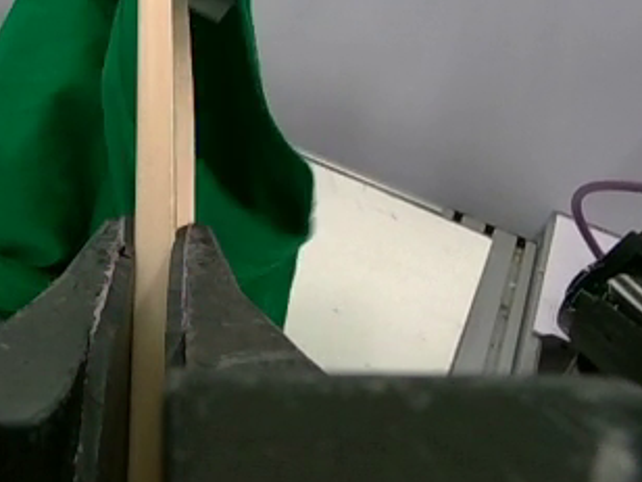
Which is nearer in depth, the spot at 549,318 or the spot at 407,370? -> The spot at 407,370.
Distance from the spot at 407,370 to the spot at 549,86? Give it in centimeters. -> Roughly 31.0 centimeters in a straight line.
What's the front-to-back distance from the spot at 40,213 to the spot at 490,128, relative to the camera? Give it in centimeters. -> 40.3 centimeters behind.
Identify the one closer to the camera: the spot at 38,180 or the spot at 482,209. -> That would be the spot at 38,180.
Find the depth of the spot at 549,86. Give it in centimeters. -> Roughly 74.4 centimeters.
